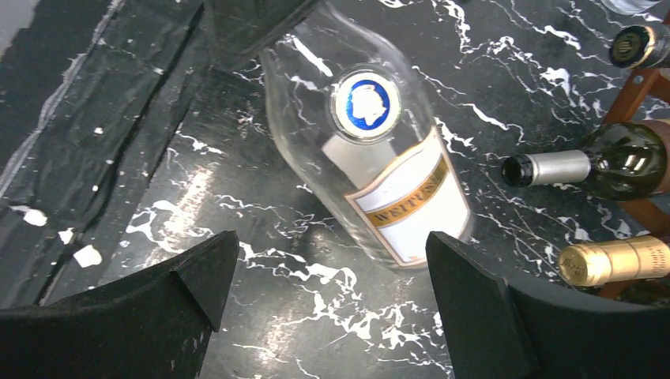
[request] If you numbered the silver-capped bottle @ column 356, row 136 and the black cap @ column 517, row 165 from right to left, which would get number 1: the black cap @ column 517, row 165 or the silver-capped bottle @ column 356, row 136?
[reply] The black cap
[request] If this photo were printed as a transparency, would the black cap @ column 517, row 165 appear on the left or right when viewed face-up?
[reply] Right
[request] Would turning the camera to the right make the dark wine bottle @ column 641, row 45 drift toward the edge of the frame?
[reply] No
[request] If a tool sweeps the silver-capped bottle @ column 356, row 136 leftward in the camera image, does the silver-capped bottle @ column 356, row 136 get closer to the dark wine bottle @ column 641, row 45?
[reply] No
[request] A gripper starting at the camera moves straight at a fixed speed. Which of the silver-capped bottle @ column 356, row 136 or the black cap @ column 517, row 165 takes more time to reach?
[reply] The black cap
